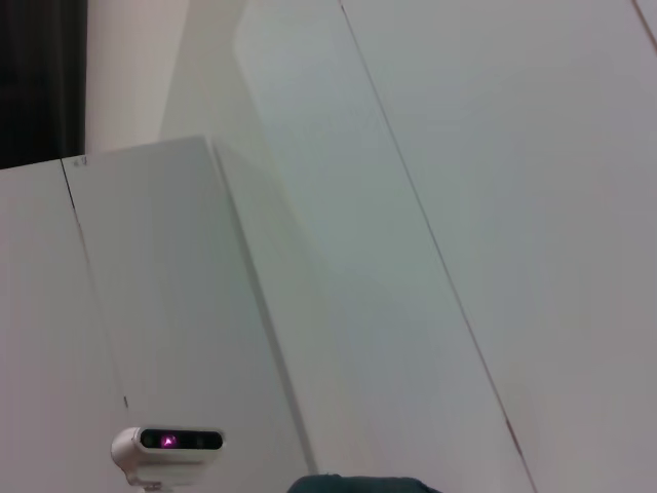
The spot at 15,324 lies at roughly 4.3 feet from the camera.
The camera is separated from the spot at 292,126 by 3.7 feet.
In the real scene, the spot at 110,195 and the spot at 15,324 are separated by 1.1 feet, point to point.
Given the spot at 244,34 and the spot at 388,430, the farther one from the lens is the spot at 244,34.
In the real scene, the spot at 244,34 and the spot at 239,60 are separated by 0.2 feet, point to point.
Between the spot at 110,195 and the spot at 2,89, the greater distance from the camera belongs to the spot at 2,89.
